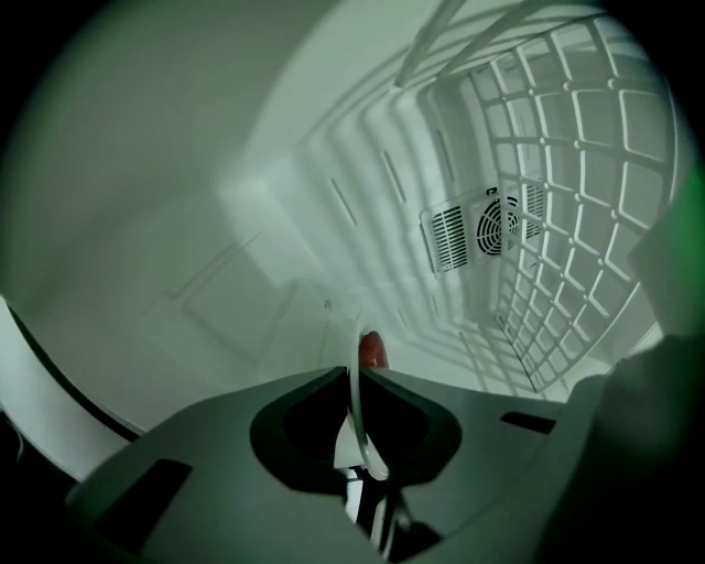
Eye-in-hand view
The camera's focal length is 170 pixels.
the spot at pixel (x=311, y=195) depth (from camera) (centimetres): 16.1
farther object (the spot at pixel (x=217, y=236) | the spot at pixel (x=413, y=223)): spot at pixel (x=413, y=223)
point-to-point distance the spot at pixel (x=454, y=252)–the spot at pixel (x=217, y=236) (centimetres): 25.3
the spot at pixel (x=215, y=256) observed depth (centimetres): 10.1
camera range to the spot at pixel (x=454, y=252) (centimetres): 19.6
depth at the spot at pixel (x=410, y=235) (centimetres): 18.6
